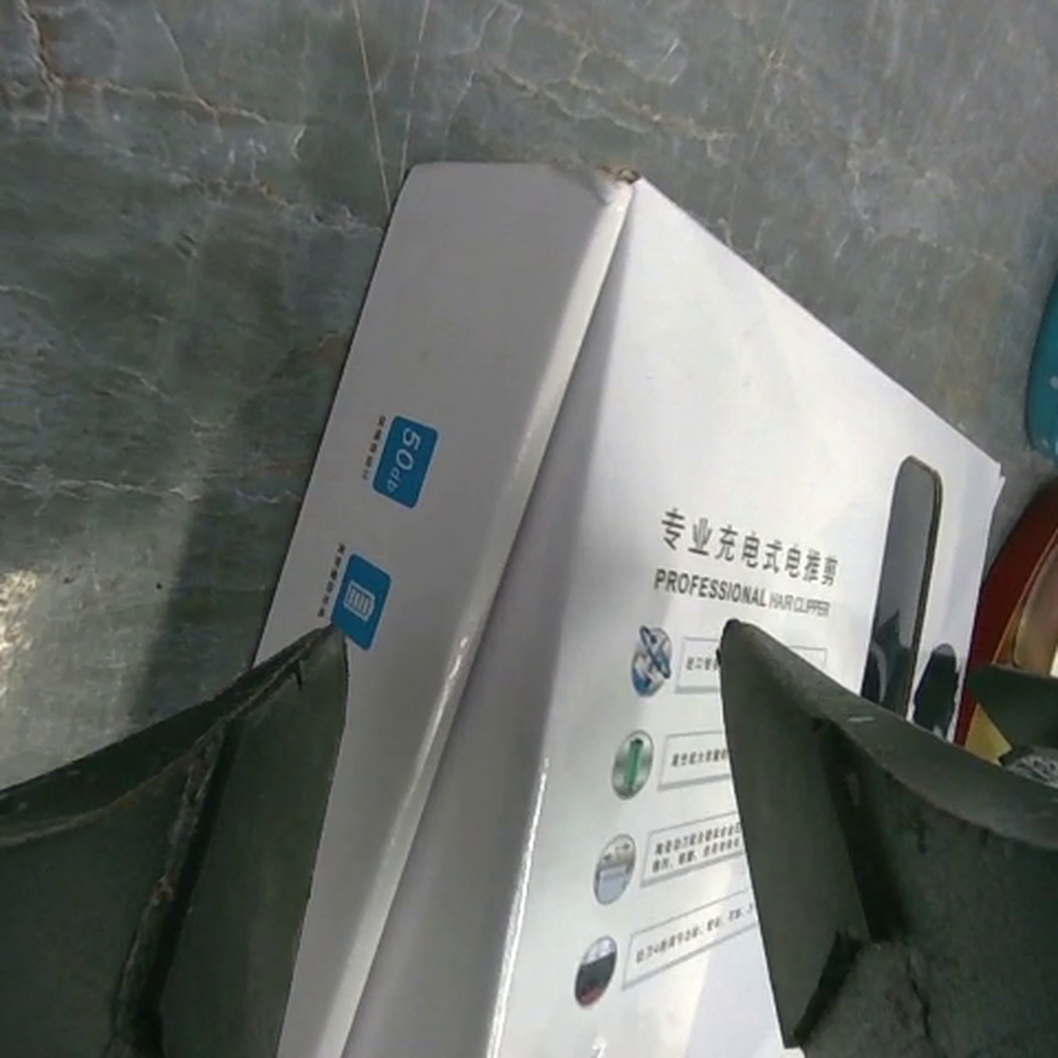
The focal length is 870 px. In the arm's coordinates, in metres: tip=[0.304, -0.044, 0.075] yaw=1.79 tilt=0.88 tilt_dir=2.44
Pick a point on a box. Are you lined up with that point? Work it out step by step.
Box: pixel (532, 556)
Going straight down, the gripper lands at: (531, 640)
Gap right in the image ≈ 0.000 m
Gap up in the image ≈ 0.015 m
Image right, in the arm's axes = (cos(yaw), sin(yaw)) = (cos(1.79), sin(1.79)) = (-0.217, 0.976)
Image up, in the arm's axes = (-sin(yaw), cos(yaw)) = (-0.976, -0.217)
Move = gap right × image right + gap up × image up = 0.000 × (-0.217, 0.976) + 0.015 × (-0.976, -0.217) = (-0.015, -0.003) m
Goal = tip + move = (0.304, -0.044) + (-0.015, -0.003) = (0.289, -0.047) m
Distance to move = √((-0.015)² + (-0.003)²) = 0.015 m
Lined up (within 0.02 m)? 0.015 < 0.02, so yes
